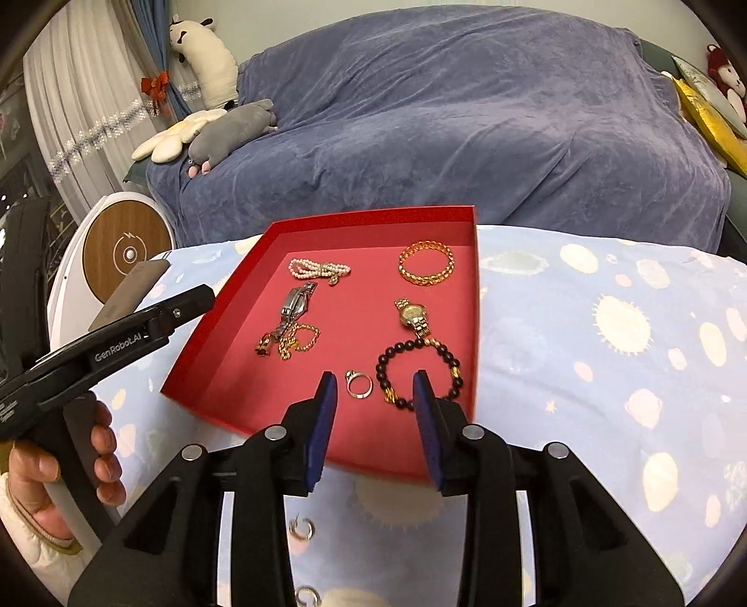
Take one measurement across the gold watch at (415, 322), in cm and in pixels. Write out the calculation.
Actual size ≈ 3.4 cm
Edge pixels: (408, 300), (421, 338)
Apparent size = √((421 - 408)² + (338 - 300)²) = 40 px
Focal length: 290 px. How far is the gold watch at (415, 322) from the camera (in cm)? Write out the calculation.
Distance = focal length · actual size / apparent size = 290 · 3.4 / 40 = 24.6 cm
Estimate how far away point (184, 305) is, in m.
0.147
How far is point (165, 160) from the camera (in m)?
0.885
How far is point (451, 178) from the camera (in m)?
0.649
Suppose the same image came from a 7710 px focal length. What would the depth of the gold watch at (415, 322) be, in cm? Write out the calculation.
Distance = focal length · actual size / apparent size = 7710 · 3.4 / 40 = 655.4 cm
